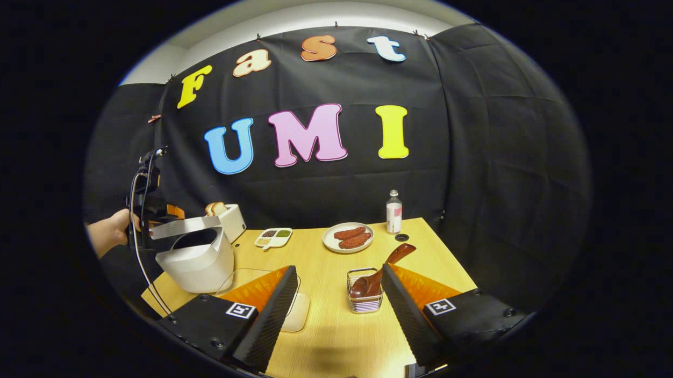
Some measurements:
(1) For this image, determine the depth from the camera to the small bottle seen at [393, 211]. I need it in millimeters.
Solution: Maybe 598 millimeters.
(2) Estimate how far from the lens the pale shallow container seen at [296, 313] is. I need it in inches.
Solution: 11.5 inches from the camera.
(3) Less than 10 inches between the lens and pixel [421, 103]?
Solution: No
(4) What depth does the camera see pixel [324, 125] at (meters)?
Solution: Estimated at 0.745 meters.
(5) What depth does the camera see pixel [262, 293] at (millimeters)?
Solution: The camera is 86 millimeters from pixel [262, 293].
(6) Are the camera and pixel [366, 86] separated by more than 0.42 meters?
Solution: Yes
